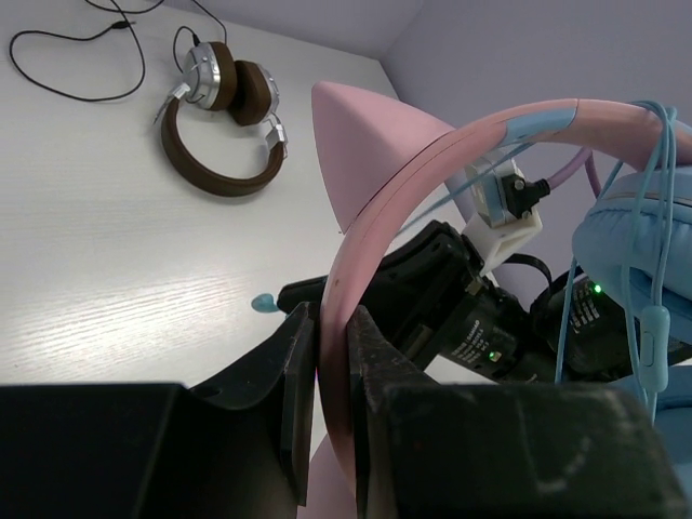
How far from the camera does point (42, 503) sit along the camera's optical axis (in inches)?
1.18

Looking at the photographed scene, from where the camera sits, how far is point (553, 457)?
1.19 inches

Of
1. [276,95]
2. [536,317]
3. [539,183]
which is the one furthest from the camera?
[276,95]

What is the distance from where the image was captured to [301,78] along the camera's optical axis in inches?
27.89

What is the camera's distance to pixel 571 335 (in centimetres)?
25.1

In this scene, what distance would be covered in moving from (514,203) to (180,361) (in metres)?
0.320

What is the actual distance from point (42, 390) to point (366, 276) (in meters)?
0.100

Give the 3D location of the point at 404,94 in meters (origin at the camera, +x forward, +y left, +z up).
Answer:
(0.888, -0.118, 0.360)

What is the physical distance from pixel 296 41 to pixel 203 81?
0.318 metres

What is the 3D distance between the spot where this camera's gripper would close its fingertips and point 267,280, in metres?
0.354

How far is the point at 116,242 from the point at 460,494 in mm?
445

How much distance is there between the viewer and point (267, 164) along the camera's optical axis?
53.9 centimetres

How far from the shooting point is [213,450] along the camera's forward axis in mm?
48

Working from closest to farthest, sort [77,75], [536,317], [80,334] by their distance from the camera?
1. [536,317]
2. [80,334]
3. [77,75]

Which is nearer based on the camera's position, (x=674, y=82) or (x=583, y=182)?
(x=674, y=82)

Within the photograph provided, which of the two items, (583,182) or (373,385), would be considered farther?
(583,182)

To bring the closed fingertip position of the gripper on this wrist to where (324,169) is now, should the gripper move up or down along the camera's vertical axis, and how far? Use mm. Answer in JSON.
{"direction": "up", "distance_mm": 50}

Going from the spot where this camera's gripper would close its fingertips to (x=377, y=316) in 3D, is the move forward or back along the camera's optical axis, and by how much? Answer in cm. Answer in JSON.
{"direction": "forward", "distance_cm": 13.4}

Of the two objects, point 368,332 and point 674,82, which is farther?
point 674,82

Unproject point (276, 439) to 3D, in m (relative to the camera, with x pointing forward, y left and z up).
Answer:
(0.068, 0.012, -0.028)

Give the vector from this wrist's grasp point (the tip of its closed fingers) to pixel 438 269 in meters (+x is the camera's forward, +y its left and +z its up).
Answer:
(0.110, -0.061, 0.014)

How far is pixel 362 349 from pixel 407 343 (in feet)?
0.580

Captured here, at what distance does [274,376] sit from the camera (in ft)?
0.275

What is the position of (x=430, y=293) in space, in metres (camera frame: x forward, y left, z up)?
(0.264, -0.051, -0.017)

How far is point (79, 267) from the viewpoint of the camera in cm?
37.7

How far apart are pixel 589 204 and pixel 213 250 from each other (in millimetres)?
583

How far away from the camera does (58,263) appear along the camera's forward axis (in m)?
0.368
